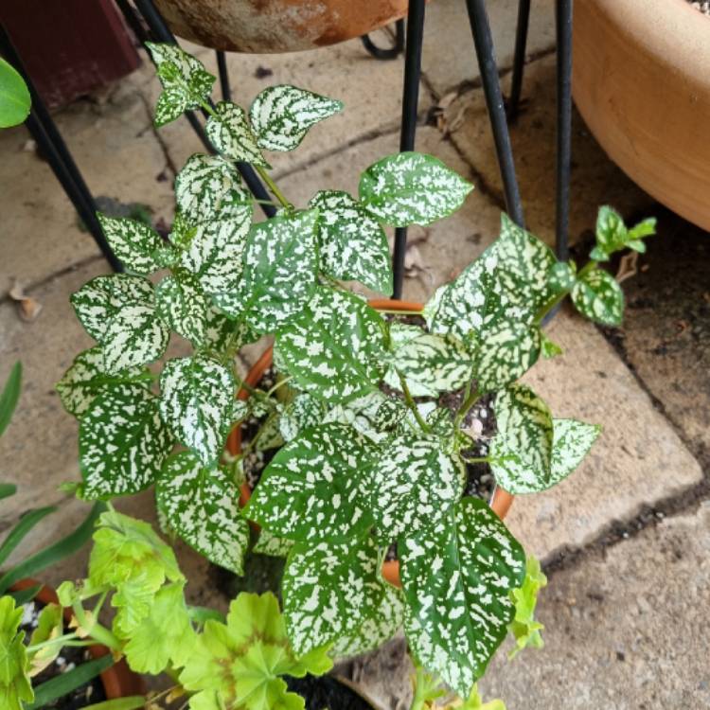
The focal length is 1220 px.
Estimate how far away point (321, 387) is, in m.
0.49
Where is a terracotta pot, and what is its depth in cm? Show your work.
Position in the image: (258, 372)
Endpoints: (256, 363), (503, 517)
Span in the image = sqrt((503 - 256)**2 + (517 - 363)**2) = 291 px
Physical span ~ 15.9 cm
Depth = focal length * physical span / span in the image = 1220 * 15.9 / 291 = 66.7 cm
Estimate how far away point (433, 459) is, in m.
0.49
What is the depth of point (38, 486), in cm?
83.2
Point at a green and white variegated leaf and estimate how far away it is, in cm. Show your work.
Position in the image: (460, 591)
Endpoints: (449, 685), (471, 498)
Span in the image = sqrt((471 - 449)**2 + (685 - 498)**2) = 188 px
Physical span ~ 7.6 cm
Depth = focal length * physical span / span in the image = 1220 * 7.6 / 188 = 49.3 cm
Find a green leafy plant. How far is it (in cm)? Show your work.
Position in the image: (332, 386)
Endpoints: (152, 45), (512, 618)
Span in the image = sqrt((512 - 152)**2 + (618 - 45)**2) = 677 px
Physical span ~ 28.7 cm
Depth = focal length * physical span / span in the image = 1220 * 28.7 / 677 = 51.7 cm
